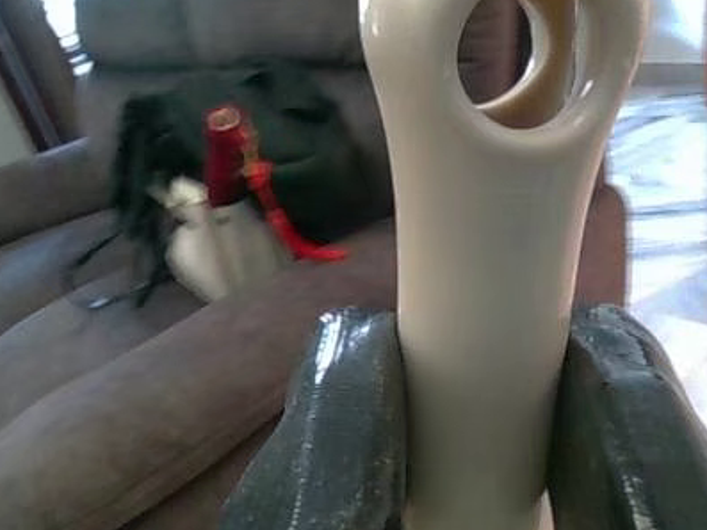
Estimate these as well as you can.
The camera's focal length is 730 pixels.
How far into the scene is the thin white broom handle at (495, 237), counting from the camera? Measure in cm.

around 7.2 cm

How far into the scene is the spot at pixel (577, 377), counting from the camera? Measure in cm.

around 8.0 cm

How far into the scene is the spot at pixel (235, 171), counting from the camera? Measure in cm.

around 84.0 cm

How far into the scene is the spot at pixel (485, 363), counting from the camera? Measure in cm.

around 7.8 cm

How far into the scene is the spot at pixel (560, 479), counting from the camera? Measure in cm.

around 8.2 cm

How far into the scene is the spot at pixel (346, 473), counting from the camera? Measure in cm.

around 6.3 cm

At what distance from the camera does the spot at pixel (107, 385) appear? Measure in cm.

around 77.7 cm

What's the depth of the spot at pixel (545, 24) in this frame? Measure in cm.

around 7.3 cm

